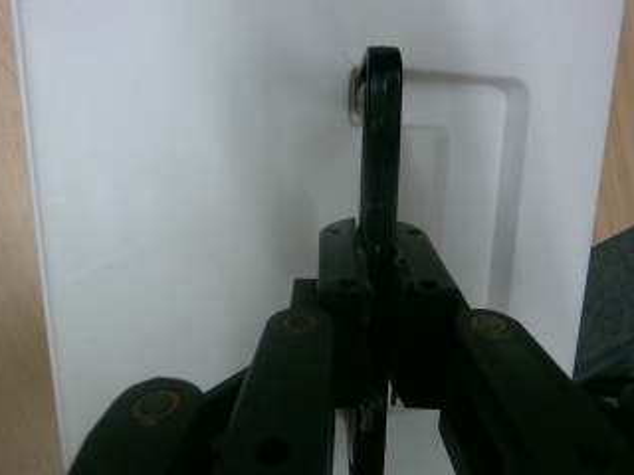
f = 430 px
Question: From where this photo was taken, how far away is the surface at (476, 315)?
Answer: 7.7 cm

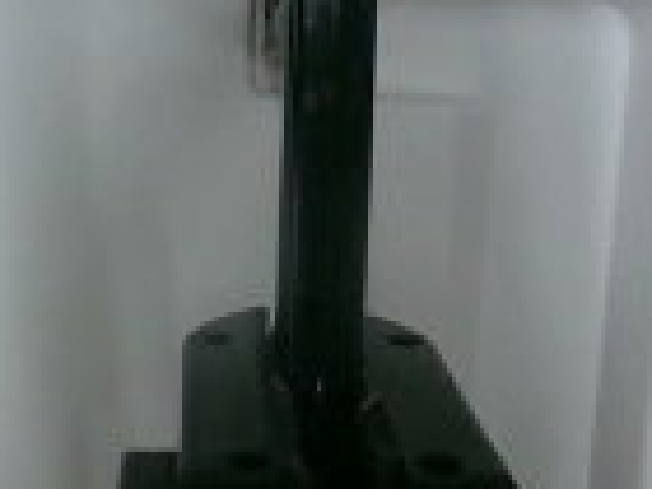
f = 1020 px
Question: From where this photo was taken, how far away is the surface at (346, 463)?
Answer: 9.2 cm

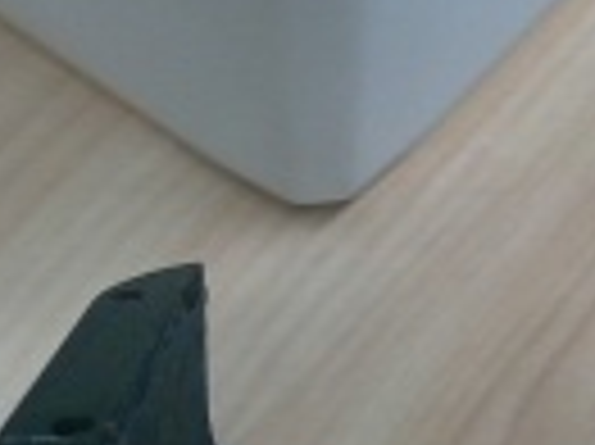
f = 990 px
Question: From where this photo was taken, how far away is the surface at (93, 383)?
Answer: 8.0 cm

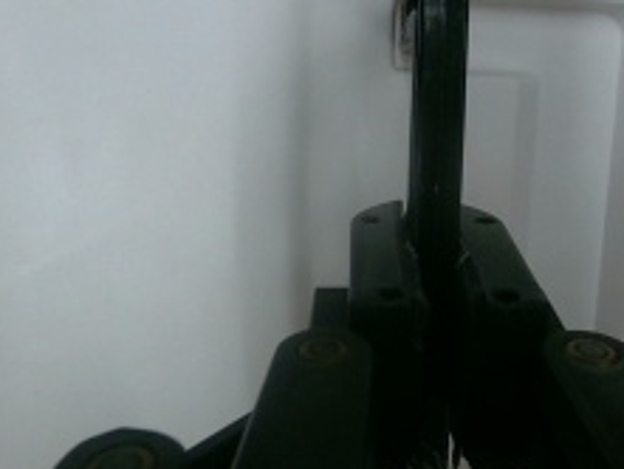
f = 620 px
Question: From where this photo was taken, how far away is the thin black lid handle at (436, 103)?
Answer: 8.9 cm

